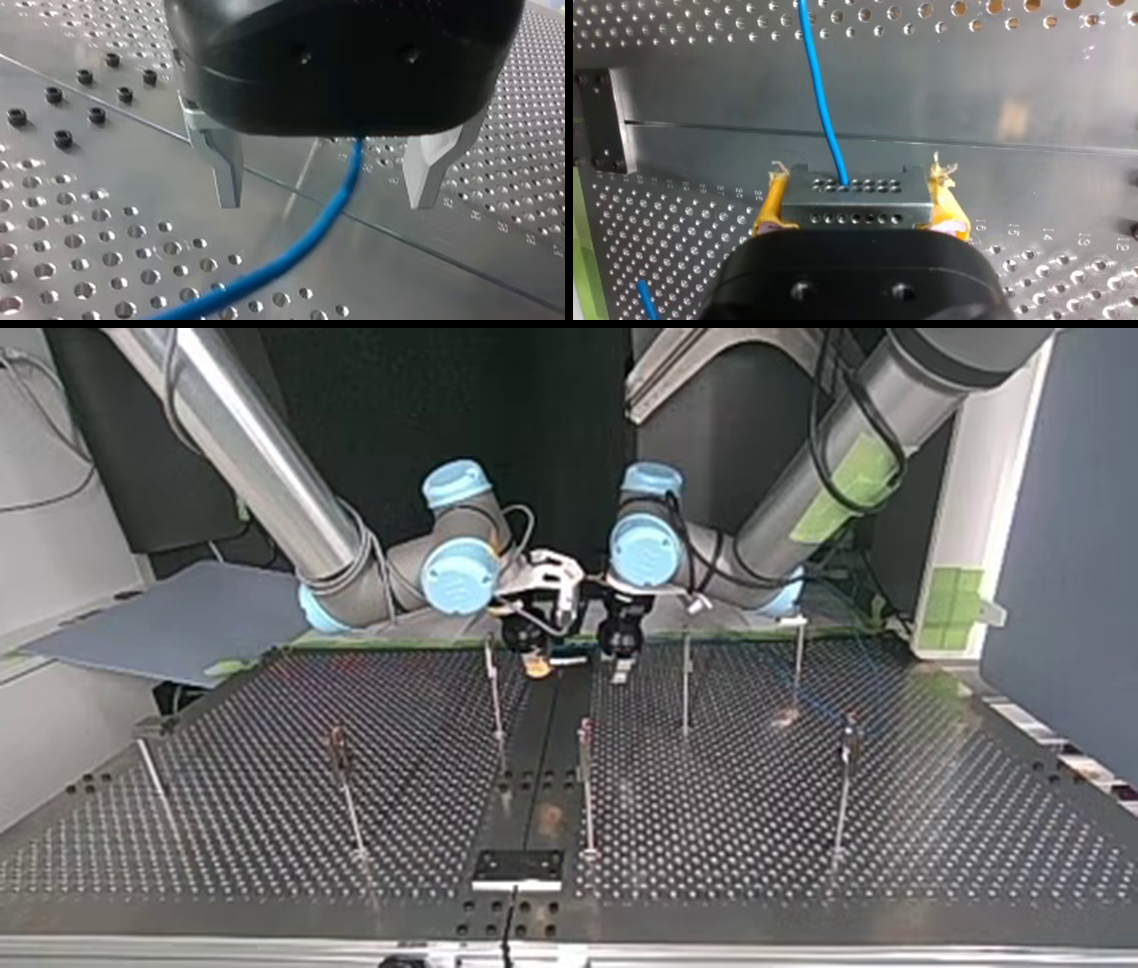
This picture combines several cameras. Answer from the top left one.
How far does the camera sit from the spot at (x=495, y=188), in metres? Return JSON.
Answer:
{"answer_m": 0.363}
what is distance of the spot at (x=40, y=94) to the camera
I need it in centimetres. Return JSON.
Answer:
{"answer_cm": 30.2}
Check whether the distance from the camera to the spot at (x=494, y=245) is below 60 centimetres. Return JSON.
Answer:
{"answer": true}
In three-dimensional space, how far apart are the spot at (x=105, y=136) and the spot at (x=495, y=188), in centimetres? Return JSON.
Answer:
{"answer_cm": 27.8}
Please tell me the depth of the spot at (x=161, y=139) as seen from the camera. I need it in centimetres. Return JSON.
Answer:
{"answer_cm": 30.2}
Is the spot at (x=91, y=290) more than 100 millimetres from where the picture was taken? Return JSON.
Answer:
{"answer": true}
